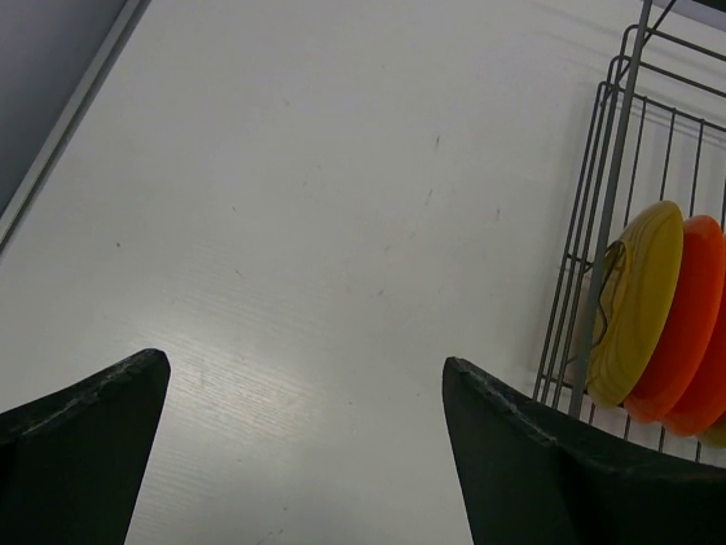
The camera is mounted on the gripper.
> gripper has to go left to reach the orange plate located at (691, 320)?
No.
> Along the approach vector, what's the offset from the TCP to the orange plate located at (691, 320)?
About 9.9 cm along the axis.
